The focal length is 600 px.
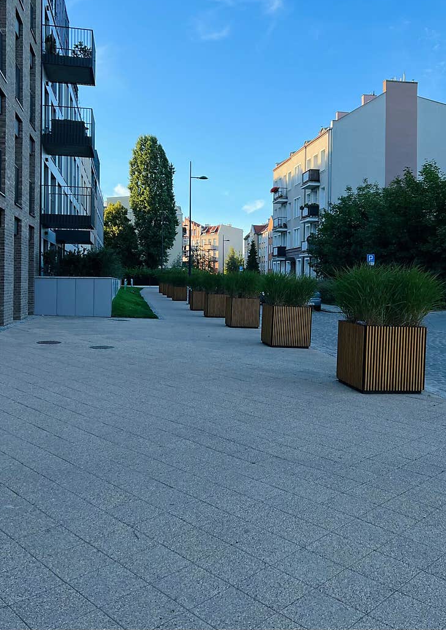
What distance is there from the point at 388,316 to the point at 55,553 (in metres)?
6.29

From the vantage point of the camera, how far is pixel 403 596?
302 centimetres

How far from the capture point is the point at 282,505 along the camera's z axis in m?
4.23

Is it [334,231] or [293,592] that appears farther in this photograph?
[334,231]

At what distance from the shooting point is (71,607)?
2914mm

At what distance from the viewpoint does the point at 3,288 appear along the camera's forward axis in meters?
17.6

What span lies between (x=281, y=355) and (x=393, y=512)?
869 centimetres

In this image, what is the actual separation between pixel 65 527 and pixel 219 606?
133cm

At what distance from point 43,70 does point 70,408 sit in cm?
2135

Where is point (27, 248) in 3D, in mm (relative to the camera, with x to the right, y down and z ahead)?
(-6798, -2337, 21095)

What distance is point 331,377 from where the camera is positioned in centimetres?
982

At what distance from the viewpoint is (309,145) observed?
199 ft

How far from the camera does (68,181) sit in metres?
35.5

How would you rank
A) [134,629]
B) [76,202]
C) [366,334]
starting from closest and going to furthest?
1. [134,629]
2. [366,334]
3. [76,202]

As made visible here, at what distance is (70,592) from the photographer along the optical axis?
304 cm

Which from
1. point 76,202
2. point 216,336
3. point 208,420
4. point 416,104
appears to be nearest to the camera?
point 208,420

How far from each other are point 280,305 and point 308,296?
70cm

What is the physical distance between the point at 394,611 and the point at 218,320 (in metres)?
19.1

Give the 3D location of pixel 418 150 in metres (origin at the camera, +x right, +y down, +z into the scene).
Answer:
(16.51, -13.90, 50.14)

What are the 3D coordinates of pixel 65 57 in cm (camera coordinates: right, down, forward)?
(-629, -1025, 2385)

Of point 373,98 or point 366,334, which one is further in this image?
point 373,98

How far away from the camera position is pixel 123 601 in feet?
9.70

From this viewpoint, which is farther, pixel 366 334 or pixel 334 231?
pixel 334 231
